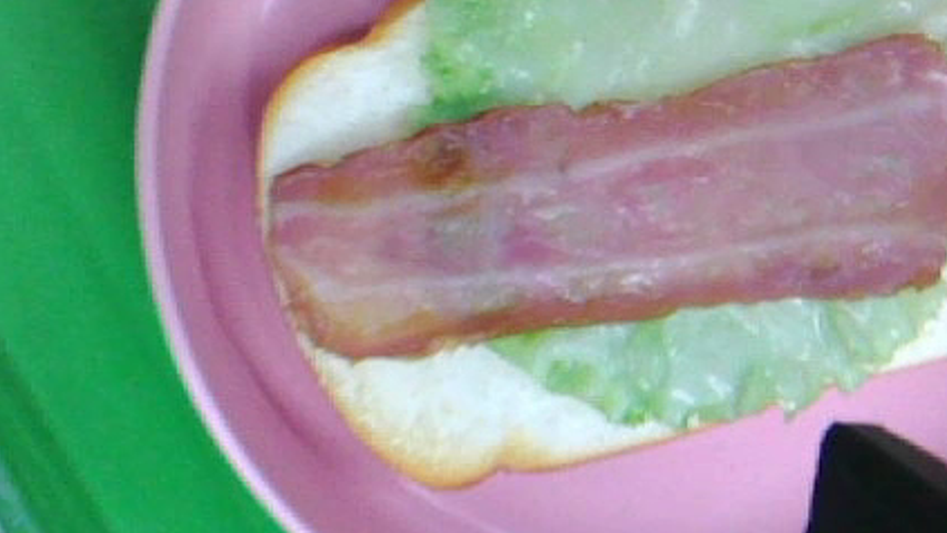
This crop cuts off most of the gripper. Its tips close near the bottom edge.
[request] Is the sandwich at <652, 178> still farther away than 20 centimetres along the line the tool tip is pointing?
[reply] no
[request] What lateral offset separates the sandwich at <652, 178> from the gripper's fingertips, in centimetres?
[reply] 6 right
